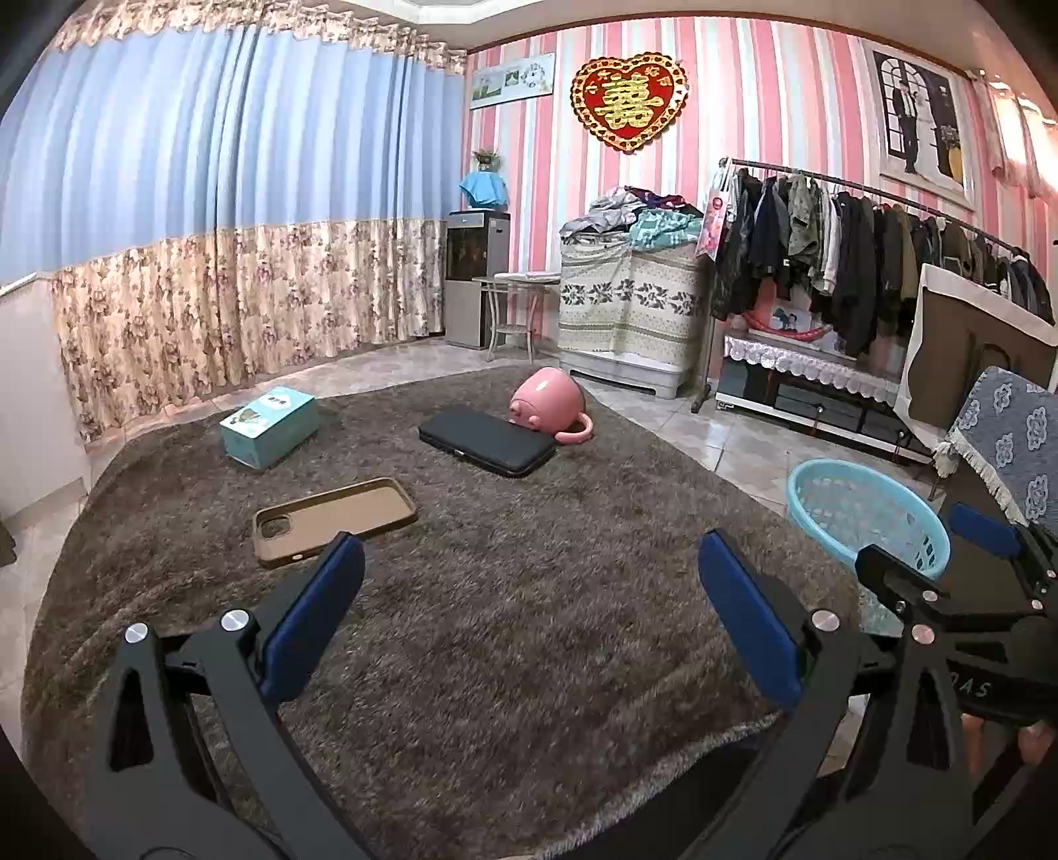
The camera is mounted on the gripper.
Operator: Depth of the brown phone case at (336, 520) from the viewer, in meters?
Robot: About 0.331 m.
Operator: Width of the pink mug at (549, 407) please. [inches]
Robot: About 3.9 in.
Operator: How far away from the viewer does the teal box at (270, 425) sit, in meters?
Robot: About 0.388 m.
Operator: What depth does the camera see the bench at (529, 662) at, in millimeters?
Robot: About 218 mm.
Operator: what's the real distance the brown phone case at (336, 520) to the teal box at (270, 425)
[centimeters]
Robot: About 15.2 cm.
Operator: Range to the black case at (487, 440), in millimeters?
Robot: About 456 mm.
